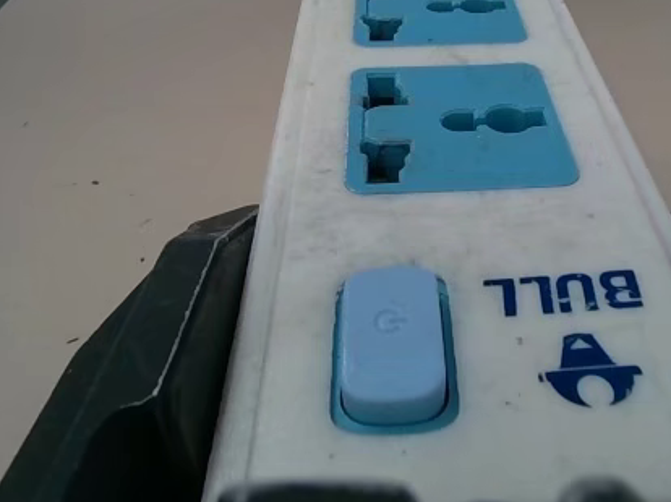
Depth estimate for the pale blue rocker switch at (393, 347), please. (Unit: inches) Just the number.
2.5
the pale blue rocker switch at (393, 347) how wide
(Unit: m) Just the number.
0.011
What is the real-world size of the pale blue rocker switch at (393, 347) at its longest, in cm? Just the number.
1.6
